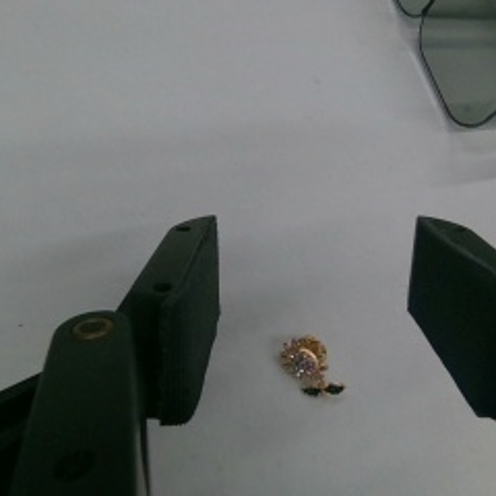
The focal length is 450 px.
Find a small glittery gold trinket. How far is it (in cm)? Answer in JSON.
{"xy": [302, 356], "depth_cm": 13.6}
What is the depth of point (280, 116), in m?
0.171
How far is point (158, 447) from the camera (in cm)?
12.2
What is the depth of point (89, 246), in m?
0.134
